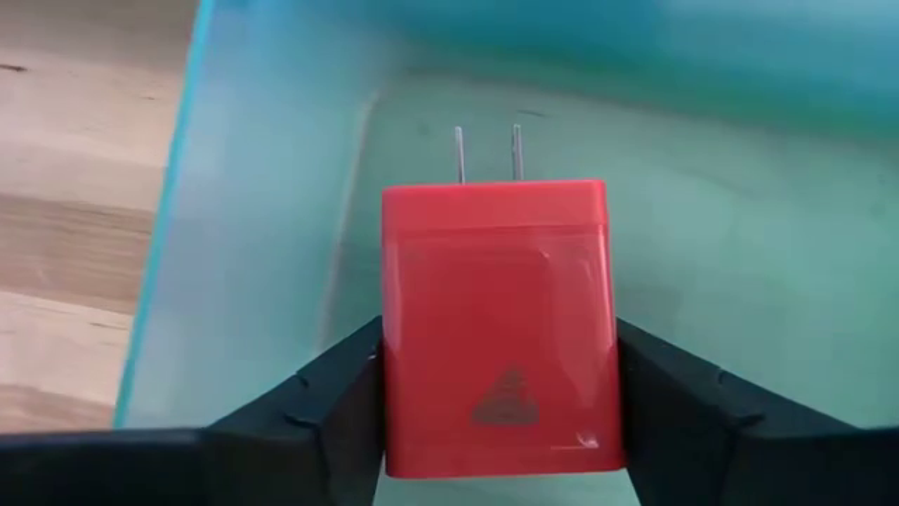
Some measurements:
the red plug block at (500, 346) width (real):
4.2 cm
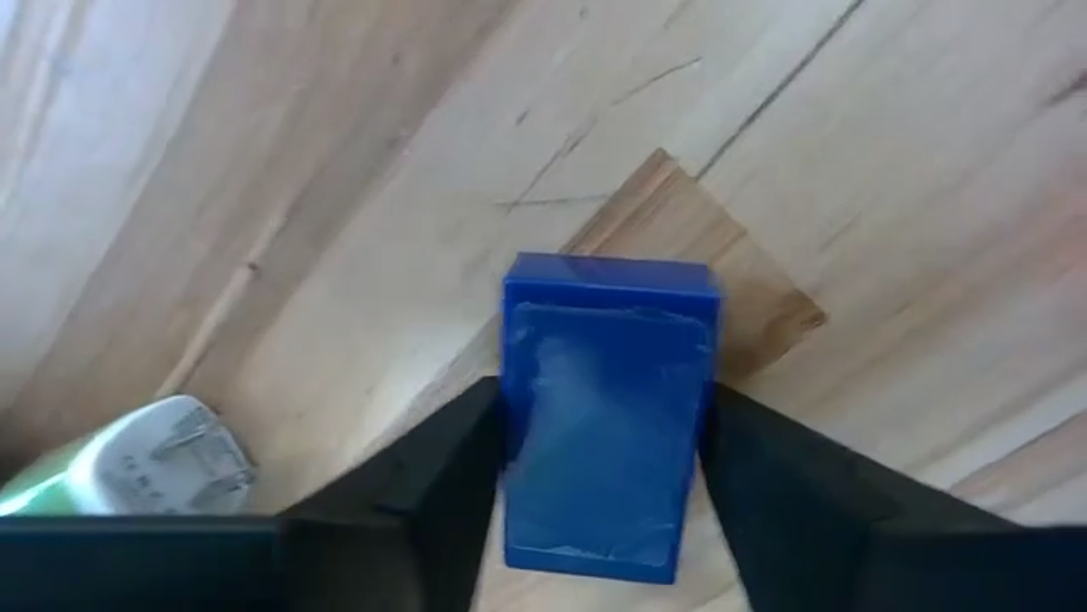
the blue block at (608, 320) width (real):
3.0 cm
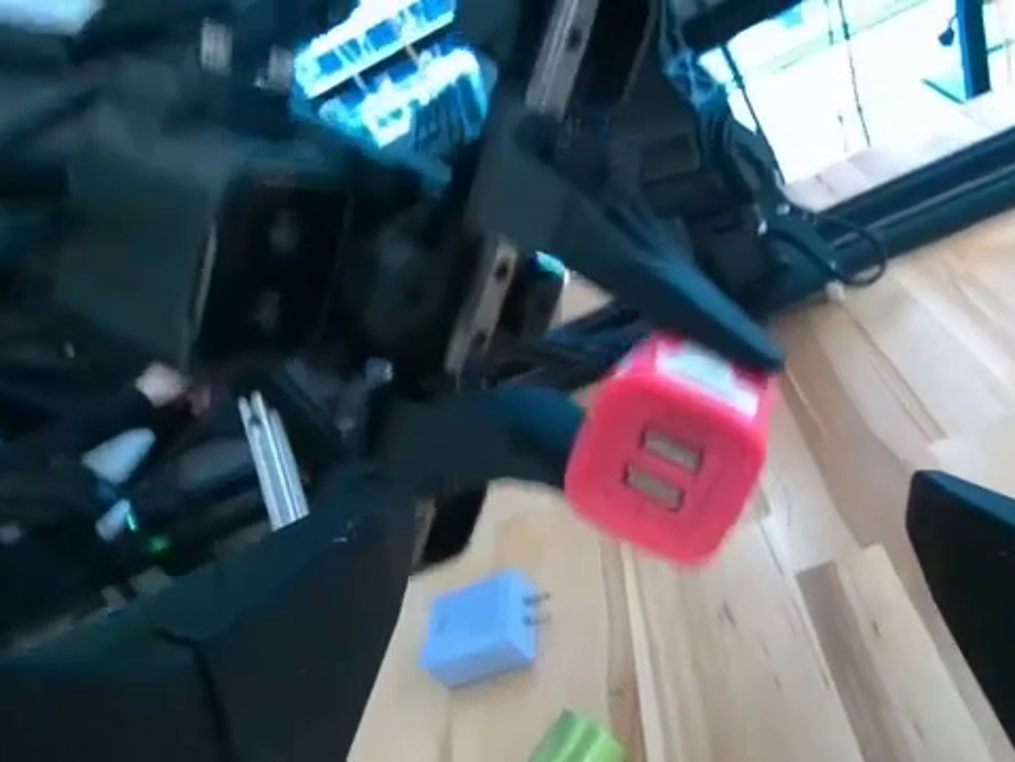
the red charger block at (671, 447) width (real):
3.4 cm
